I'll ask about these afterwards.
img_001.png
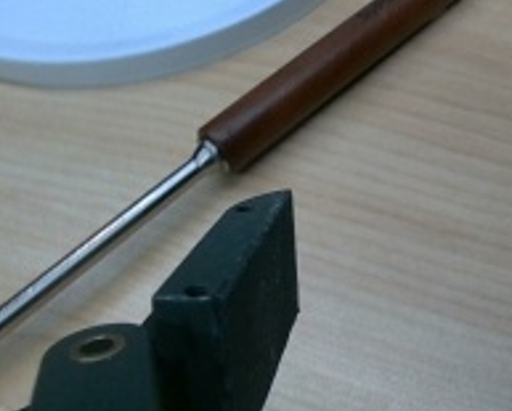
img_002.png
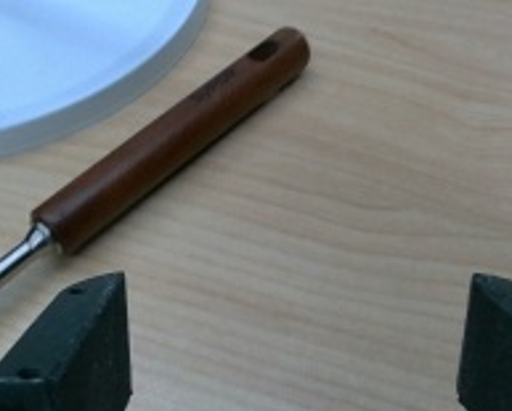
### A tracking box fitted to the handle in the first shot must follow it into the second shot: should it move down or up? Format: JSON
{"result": "down"}

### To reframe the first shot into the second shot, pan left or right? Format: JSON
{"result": "right"}

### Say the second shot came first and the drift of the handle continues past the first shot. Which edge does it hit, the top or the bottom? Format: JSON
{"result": "the top"}

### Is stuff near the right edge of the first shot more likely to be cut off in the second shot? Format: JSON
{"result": "no"}

